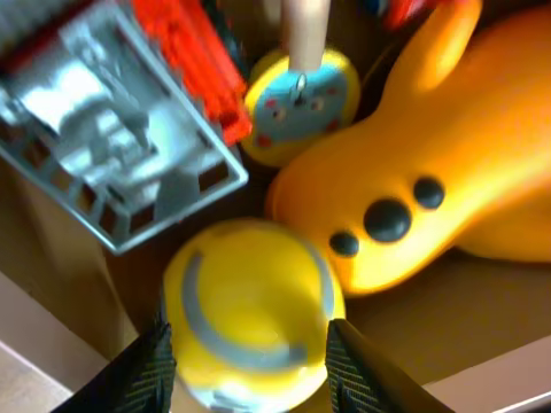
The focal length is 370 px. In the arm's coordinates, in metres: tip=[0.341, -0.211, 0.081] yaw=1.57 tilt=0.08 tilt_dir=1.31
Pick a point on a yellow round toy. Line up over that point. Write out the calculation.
Yellow round toy: at (250, 287)
Where the gripper would land: (250, 339)
Error right in the image ≈ 0.001 m
Error up in the image ≈ 0.013 m
Image right, in the arm's axes = (cos(yaw), sin(yaw)) = (cos(1.57), sin(1.57)) = (0.001, 1.000)
Image up, in the arm's axes = (-sin(yaw), cos(yaw)) = (-1.000, 0.001)
Move = error right * image right + error up * image up = 0.001 * (0.001, 1.000) + 0.013 * (-1.000, 0.001) = (-0.013, 0.001) m
Target = tip + move = (0.341, -0.211) + (-0.013, 0.001) = (0.328, -0.210) m
Length of the move = sqrt((-0.013)^2 + 0.001^2) = 0.013 m
Lined up to begin with (within 0.02 m)? 0.013 < 0.02, so yes
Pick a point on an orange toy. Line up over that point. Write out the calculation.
Orange toy: at (483, 148)
Where the gripper would land: (250, 339)
Error right in the image ≈ 0.070 m
Error up in the image ≈ 0.041 m
Image right, in the arm's axes = (cos(yaw), sin(yaw)) = (cos(1.57), sin(1.57)) = (0.001, 1.000)
Image up, in the arm's axes = (-sin(yaw), cos(yaw)) = (-1.000, 0.001)
Move = error right * image right + error up * image up = 0.070 * (0.001, 1.000) + 0.041 * (-1.000, 0.001) = (-0.041, 0.070) m
Target = tip + move = (0.341, -0.211) + (-0.041, 0.070) = (0.300, -0.141) m
Length of the move = sqrt((-0.041)^2 + 0.070^2) = 0.081 m
Lined up to begin with (within 0.02 m)? 0.081 >= 0.02, so no
